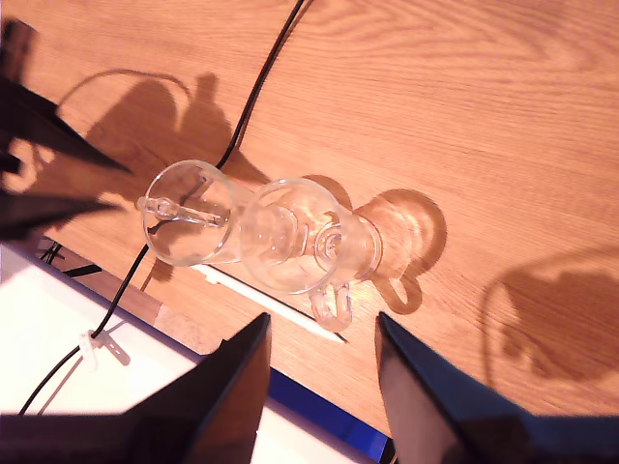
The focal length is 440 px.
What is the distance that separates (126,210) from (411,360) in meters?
0.376

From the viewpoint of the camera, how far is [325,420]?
352mm

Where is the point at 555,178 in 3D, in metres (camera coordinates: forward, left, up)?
(0.293, -0.159, 0.036)

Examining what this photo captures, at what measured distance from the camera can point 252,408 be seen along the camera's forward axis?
4.23 inches

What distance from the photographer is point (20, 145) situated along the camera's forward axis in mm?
471

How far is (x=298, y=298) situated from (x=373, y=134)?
141 mm

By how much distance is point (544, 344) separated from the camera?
11.23 inches

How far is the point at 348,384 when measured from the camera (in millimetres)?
326

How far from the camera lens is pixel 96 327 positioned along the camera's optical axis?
16.01 inches

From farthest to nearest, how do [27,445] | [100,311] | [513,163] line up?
[100,311] > [513,163] > [27,445]

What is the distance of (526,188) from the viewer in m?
0.299

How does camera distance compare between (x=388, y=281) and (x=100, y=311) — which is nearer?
(x=388, y=281)

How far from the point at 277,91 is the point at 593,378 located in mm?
310

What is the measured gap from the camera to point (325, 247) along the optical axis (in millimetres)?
331

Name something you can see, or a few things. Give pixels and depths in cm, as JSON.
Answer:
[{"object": "pen", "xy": [271, 301], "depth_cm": 35.1}]

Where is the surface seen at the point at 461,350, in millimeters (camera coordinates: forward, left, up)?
(302, -100, -81)

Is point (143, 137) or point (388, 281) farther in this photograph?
point (143, 137)

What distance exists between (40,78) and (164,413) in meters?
0.515
